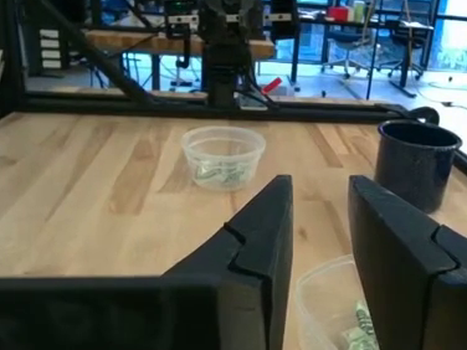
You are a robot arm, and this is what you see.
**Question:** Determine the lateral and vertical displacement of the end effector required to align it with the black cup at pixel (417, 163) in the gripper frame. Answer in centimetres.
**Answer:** Go 13 cm to the right and 14 cm down.

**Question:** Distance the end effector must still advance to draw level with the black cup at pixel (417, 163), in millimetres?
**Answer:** Approx. 324 mm.

